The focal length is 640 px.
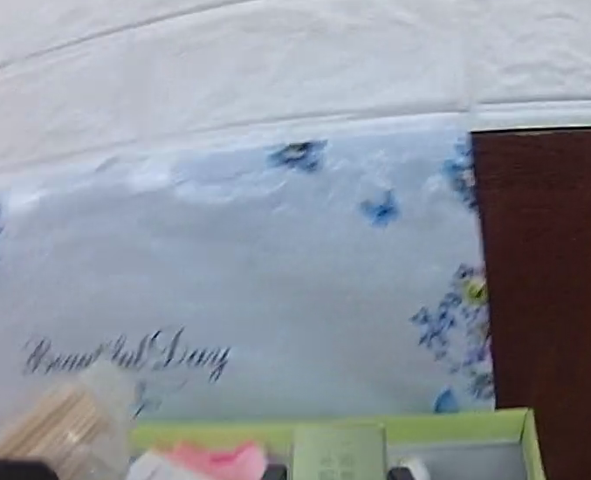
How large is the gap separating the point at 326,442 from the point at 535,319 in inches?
9.09

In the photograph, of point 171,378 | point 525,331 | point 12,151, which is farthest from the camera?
point 12,151

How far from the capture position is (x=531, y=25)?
12.62 inches

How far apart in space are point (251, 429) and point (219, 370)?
4.3cm

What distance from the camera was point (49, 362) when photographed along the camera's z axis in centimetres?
44.1

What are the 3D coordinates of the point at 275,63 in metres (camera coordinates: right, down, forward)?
(-0.012, -0.103, 0.370)

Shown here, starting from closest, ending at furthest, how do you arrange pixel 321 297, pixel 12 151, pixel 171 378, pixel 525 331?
pixel 525 331 < pixel 321 297 < pixel 171 378 < pixel 12 151

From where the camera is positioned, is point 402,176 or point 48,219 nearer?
point 402,176

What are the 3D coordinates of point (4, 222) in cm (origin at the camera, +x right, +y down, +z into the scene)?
(-20.5, -1.7, 42.8)

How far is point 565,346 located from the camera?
1.071ft

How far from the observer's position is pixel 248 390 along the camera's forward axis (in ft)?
1.287

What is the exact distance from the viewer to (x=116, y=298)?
0.409m

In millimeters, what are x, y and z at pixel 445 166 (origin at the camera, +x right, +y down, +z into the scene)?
(77, -39, 328)

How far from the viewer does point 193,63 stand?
0.385 m

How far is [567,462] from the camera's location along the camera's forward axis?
338mm

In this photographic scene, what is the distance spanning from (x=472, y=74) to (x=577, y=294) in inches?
5.14

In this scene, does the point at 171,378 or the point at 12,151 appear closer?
the point at 171,378

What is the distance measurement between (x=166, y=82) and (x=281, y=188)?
0.107m

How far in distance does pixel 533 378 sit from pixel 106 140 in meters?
0.304

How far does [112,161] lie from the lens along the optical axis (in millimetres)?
410

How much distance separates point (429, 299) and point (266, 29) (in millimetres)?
180

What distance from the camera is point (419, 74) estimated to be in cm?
34.6

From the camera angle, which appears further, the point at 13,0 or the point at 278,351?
the point at 13,0
